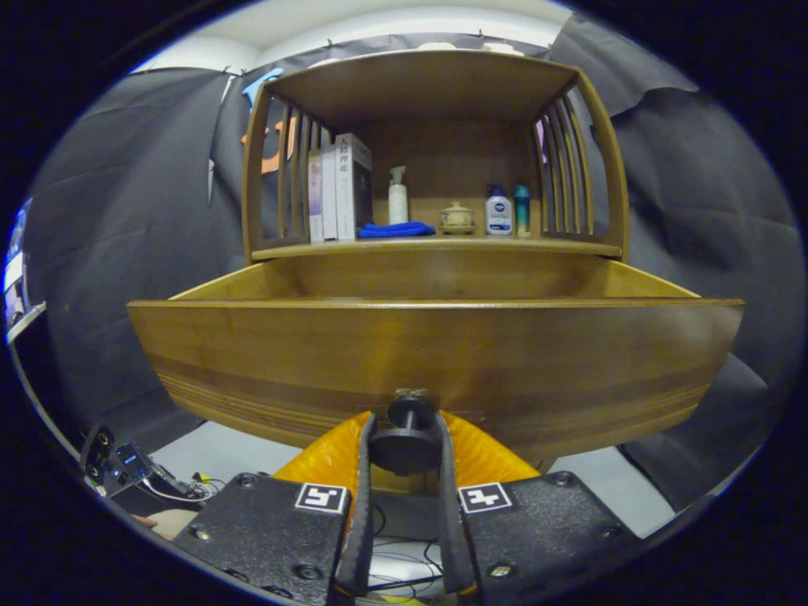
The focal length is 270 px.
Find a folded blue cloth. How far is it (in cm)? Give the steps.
Pixel: (395, 229)
Endpoints: (357, 231), (434, 228)
Size in pixels = sqrt((434 - 357)**2 + (231 - 228)**2) = 77 px
Physical size ~ 16.3 cm
Distance = focal length * physical size / size in pixels = 270 * 16.3 / 77 = 57.2 cm
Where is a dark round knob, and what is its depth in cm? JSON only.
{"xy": [405, 438], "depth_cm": 10.8}
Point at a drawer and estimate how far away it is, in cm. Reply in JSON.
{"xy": [436, 362], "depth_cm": 14.9}
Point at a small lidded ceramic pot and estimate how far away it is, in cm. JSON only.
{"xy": [457, 219], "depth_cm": 57.8}
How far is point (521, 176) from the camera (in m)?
0.573
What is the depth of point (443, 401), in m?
0.159
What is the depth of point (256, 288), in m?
0.328
